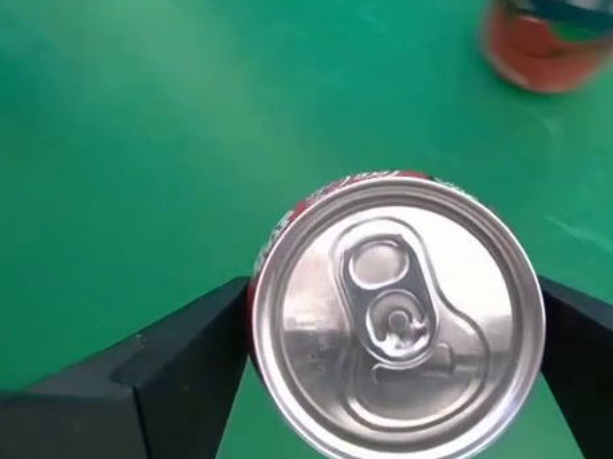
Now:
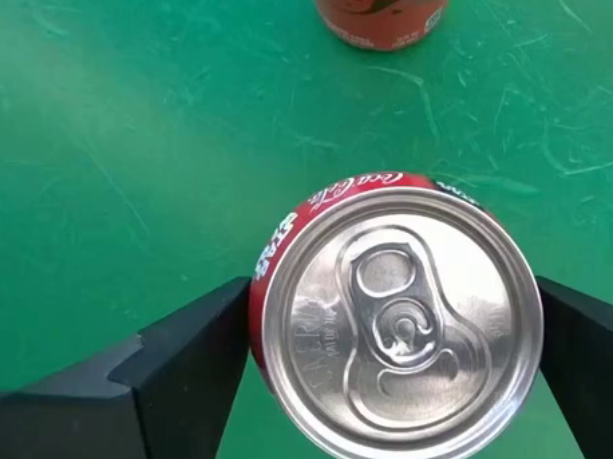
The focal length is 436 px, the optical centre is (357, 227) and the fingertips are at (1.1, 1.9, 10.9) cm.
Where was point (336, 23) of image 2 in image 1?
[501, 56]
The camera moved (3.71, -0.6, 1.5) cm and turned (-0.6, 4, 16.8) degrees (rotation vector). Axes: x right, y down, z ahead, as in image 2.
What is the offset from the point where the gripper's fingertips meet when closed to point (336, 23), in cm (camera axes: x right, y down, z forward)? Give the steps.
Match in image 1: (501, 56)
Lens distortion: small
Corrected for the turn = (501, 56) rotated by (0.6, -4, -16.8) degrees = (414, 24)
Parallax in x = 414 - 336 = 78 px
Pixels from centre = 414 - 357 = 57 px
Depth = (focal length * move right - pixels from centre * move ahead) / parallax = (436 * 3.71 - 57 * 1.5) / 78 = (1617.56 - 85.5) / 78 = 1532.06 / 78 = 19.6 cm
Right of the camera = (x - centre x) * depth / focal length = (336 - 357) * 19.6 / 436 = -0.9 cm
Down from the camera = (y - centre y) * depth / focal length = (23 - 227) * 19.6 / 436 = -9.2 cm
Offset = (right, down, depth) - fingertips = (-0.9, -9.2, 19.6) - (1.1, 1.9, 10.9) = (-2.0, -11.1, 8.7) cm
Between the fingers? no
